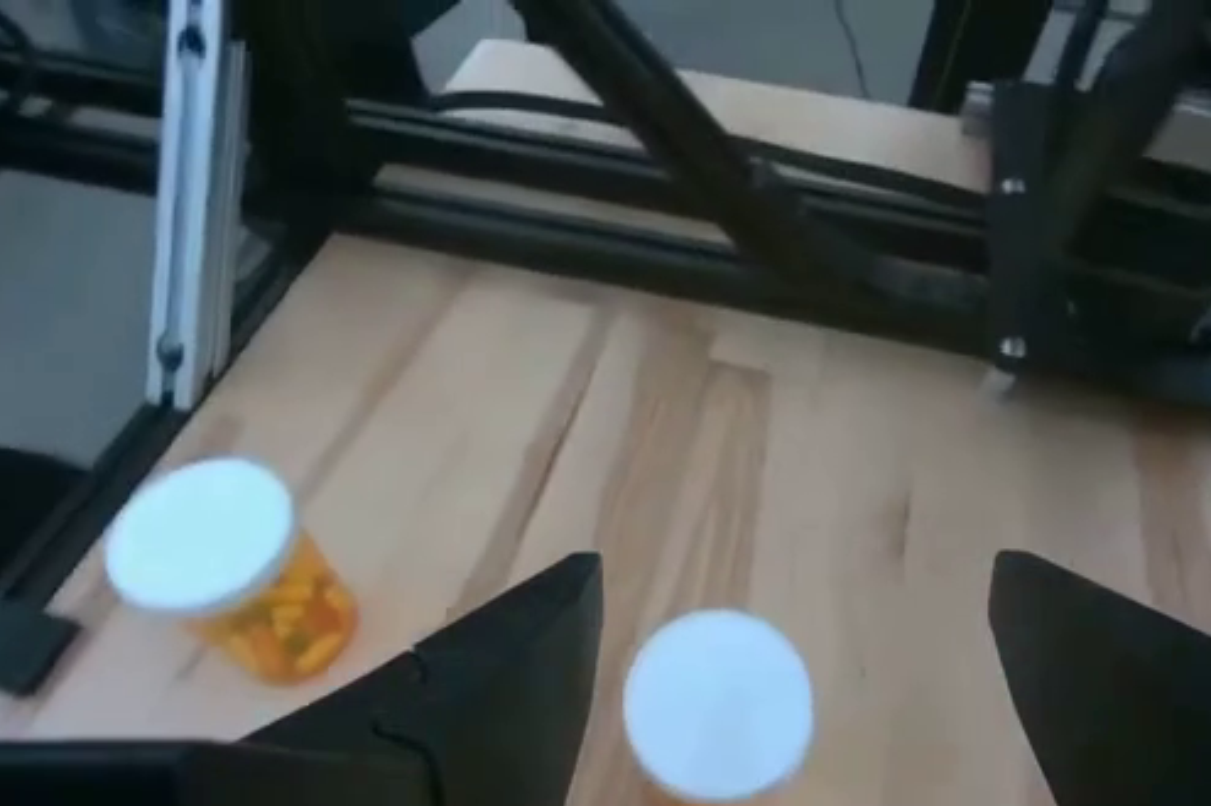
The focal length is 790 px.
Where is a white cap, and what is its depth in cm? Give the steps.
Pixel: (717, 694)
Opposite edges: (718, 611), (718, 802)
Span in pixels = 802 - 611 = 191 px
Physical span: about 4.4 cm
Depth = focal length * physical span / span in pixels = 790 * 4.4 / 191 = 18.2 cm
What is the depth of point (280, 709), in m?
0.245
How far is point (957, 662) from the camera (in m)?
0.266
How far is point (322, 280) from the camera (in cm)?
35.3
